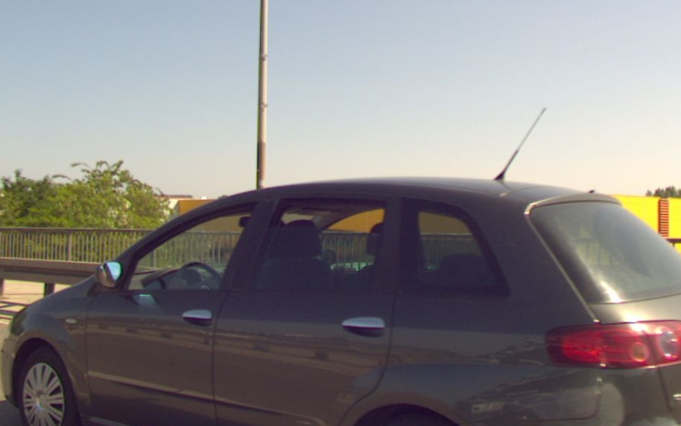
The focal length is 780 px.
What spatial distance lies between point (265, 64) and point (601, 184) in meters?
10.4

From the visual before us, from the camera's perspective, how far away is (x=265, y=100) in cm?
1273

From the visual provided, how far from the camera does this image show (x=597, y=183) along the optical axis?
286 cm

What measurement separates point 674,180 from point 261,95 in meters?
10.5

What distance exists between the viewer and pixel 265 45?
12747 millimetres

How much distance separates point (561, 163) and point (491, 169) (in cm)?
30

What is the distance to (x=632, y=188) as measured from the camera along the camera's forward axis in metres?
2.77

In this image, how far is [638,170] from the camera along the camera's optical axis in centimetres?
279

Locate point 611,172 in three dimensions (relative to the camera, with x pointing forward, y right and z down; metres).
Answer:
(2.82, 0.97, -0.14)

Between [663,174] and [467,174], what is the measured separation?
884mm

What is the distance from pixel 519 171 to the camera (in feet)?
10.1

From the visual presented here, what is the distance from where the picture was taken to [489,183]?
311cm

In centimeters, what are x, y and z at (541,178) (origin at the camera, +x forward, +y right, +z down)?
(300, 77, -13)

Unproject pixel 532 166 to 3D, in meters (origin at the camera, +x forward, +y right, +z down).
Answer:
(3.22, 0.79, -0.19)

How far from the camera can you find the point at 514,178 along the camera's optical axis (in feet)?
9.96

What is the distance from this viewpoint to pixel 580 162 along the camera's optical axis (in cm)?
332
